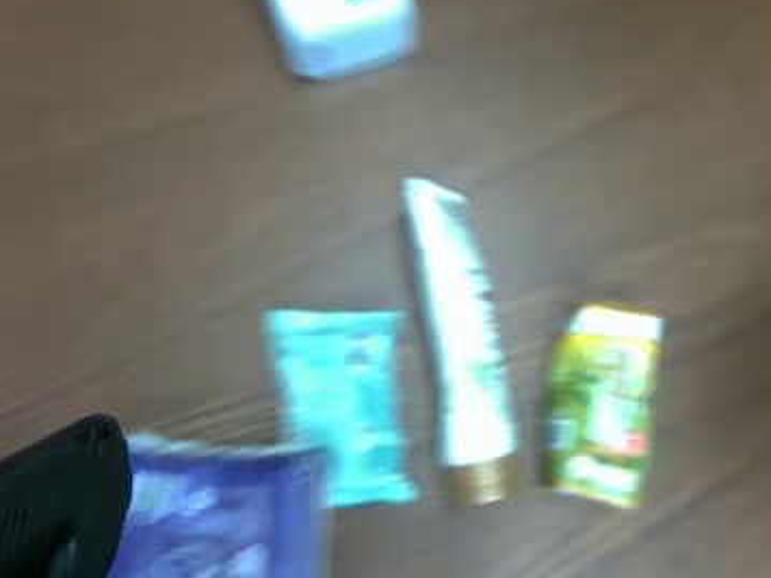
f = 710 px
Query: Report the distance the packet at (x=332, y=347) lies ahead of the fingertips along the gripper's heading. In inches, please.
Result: 12.1 in.
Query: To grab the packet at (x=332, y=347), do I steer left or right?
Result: Left.
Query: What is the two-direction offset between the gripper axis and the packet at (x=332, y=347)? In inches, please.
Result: Left by 4.0 in and down by 8.5 in.
